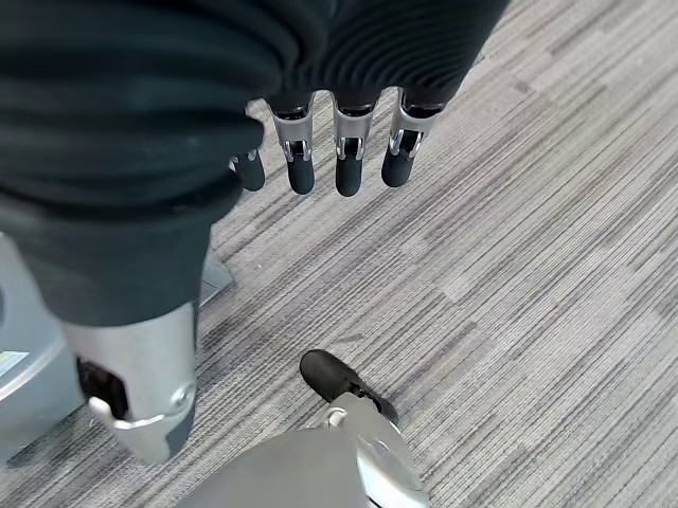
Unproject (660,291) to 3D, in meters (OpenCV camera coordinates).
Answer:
(0.567, 0.037, 0.559)

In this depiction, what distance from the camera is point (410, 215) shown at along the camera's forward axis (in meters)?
0.63

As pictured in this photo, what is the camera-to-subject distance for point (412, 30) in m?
0.07

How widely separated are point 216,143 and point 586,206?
743 millimetres

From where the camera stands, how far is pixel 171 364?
0.07 metres

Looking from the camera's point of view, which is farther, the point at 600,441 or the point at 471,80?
the point at 471,80

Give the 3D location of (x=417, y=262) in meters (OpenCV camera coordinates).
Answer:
(0.170, -0.012, 0.600)

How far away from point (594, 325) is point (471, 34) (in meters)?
0.66

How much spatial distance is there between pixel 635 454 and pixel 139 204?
0.73 m

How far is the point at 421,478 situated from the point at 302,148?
54.4 cm

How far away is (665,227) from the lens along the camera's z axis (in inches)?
22.93

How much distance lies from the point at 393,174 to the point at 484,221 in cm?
51.2

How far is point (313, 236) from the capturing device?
0.63m

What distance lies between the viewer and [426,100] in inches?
3.76

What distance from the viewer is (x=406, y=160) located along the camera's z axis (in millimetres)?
160

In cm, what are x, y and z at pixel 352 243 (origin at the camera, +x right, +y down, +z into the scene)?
(5.4, -4.8, 62.0)

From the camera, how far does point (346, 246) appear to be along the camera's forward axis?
2.034ft

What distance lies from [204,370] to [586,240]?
0.71m

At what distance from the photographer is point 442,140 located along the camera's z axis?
665 mm
